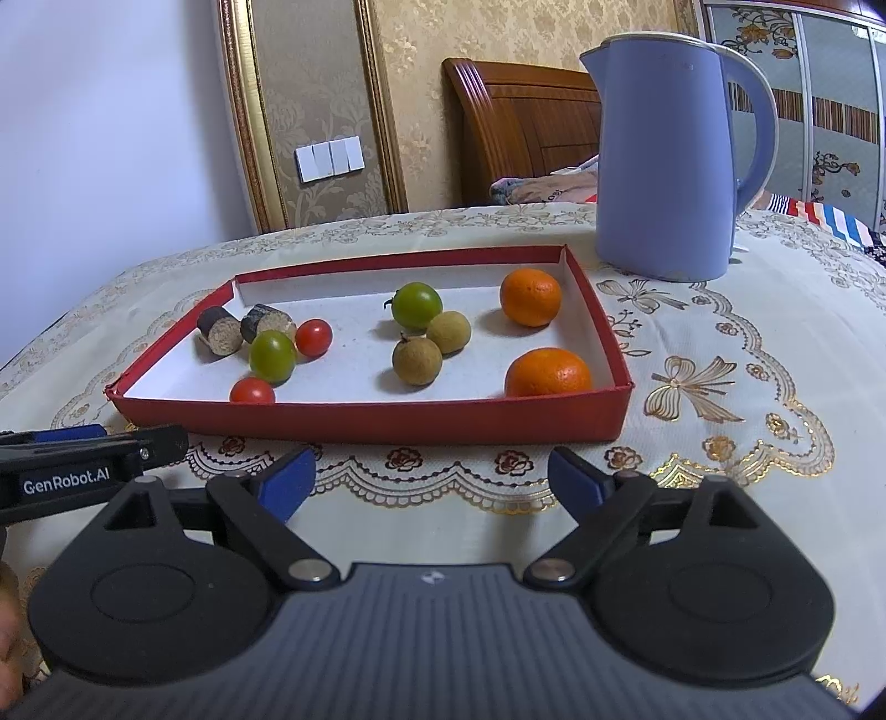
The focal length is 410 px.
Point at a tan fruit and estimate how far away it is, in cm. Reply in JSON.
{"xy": [416, 361], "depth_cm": 23.5}
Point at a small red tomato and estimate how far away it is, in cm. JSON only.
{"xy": [315, 333], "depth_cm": 28.2}
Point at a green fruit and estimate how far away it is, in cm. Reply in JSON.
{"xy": [416, 303], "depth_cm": 28.3}
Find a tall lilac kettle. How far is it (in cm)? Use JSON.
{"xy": [671, 196], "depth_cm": 30.2}
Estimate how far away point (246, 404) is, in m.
0.198
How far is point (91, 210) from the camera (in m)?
0.707
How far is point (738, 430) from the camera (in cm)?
17.2
